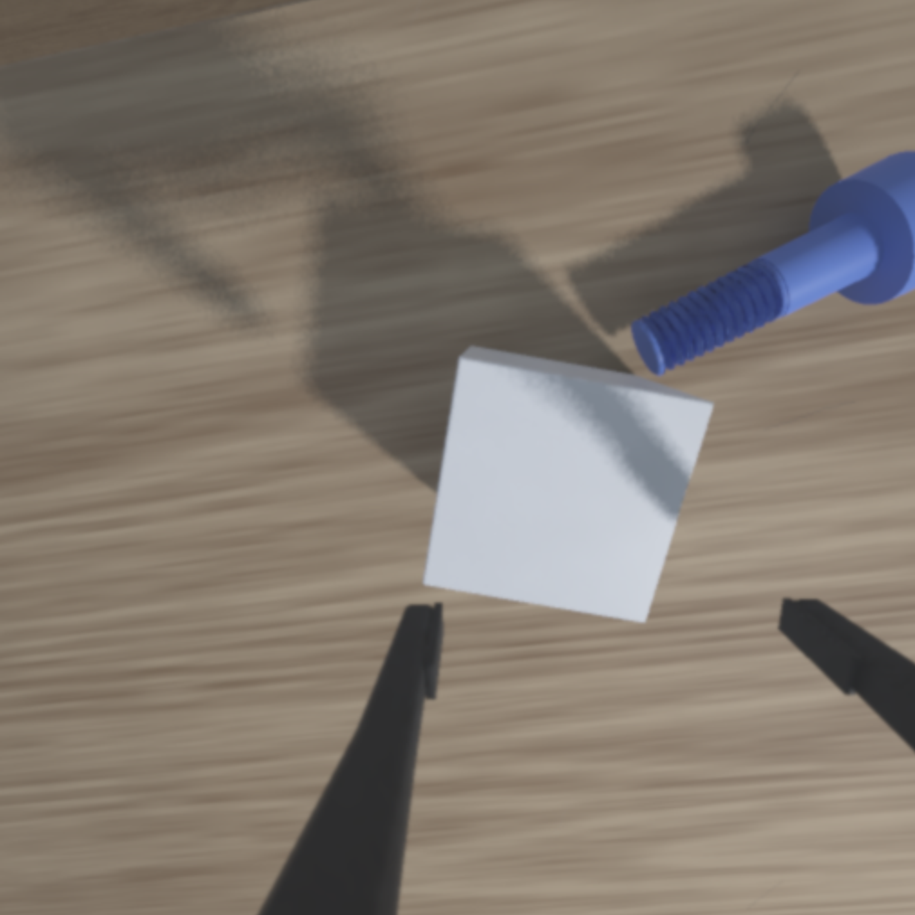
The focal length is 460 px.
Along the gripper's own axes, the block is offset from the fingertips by 1 centimeter to the left, 2 centimeters up and 2 centimeters forward.
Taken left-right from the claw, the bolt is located 8 centimeters to the right.
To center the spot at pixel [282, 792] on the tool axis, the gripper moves 12 centimeters to the left and 16 centimeters down.
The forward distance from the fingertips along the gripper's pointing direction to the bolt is 5 centimeters.
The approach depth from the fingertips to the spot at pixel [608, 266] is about 8 centimeters.
